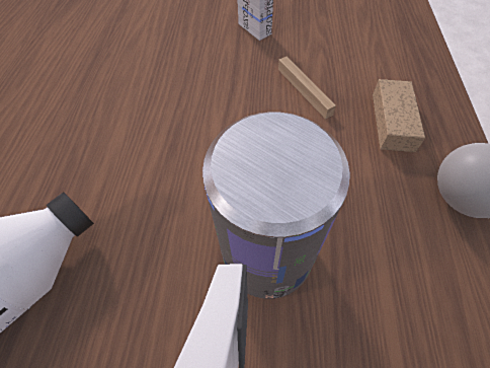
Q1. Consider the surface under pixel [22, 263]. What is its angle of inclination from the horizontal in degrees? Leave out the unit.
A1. 55

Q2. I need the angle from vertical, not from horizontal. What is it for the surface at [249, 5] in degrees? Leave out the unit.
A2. 0

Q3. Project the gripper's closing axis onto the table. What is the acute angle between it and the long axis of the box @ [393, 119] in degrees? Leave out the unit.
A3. 84

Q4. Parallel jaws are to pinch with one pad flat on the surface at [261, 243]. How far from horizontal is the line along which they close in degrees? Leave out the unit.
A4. 0

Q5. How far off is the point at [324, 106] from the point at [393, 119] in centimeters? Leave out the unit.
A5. 6

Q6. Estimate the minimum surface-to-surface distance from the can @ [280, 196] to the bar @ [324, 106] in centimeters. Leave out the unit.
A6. 11

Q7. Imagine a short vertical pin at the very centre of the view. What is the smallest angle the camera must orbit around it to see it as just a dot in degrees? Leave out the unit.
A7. 30

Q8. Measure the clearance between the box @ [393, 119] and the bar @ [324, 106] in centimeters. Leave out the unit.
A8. 4

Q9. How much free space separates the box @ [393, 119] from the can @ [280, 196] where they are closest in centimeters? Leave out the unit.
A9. 11

